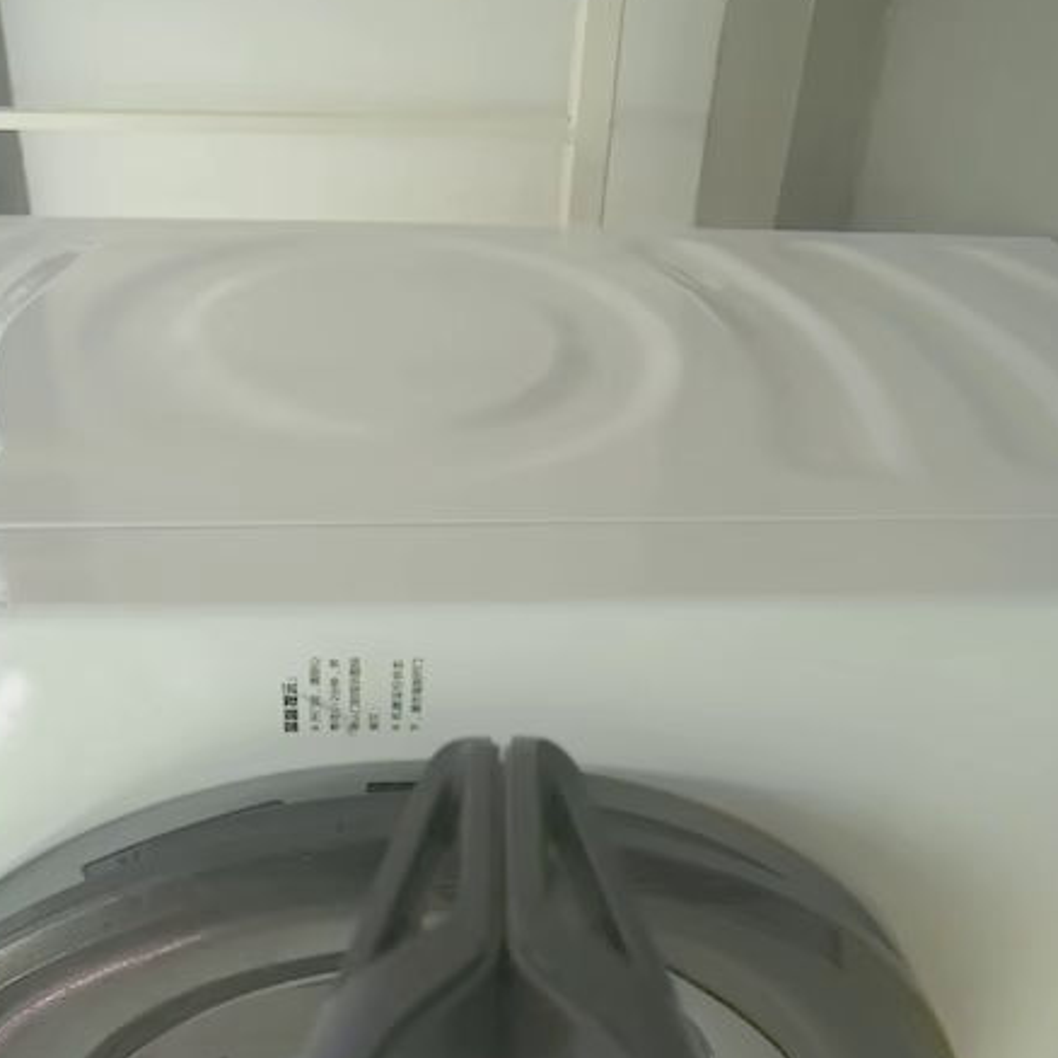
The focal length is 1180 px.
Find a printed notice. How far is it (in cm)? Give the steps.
Location: (358, 694)
Edges: (278, 695), (426, 695)
Span in pixels = 426 − 278 = 148 px
Physical span ≈ 4.9 cm
Distance = focal length × physical span ÷ span in pixels = 1180 × 4.9 ÷ 148 = 39.1 cm
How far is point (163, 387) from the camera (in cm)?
52.8
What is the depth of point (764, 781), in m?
0.44
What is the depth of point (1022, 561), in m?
0.42
